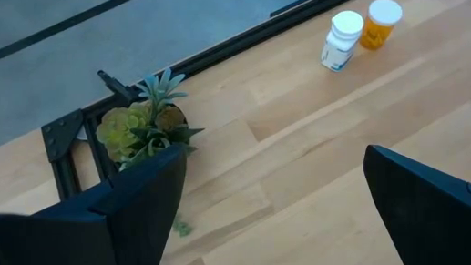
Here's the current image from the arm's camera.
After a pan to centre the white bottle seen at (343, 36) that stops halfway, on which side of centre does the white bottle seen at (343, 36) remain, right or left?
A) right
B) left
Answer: A
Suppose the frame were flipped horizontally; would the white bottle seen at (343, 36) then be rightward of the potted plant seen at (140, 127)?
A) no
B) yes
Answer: A
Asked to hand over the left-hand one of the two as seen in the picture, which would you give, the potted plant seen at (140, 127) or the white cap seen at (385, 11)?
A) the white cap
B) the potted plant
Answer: B
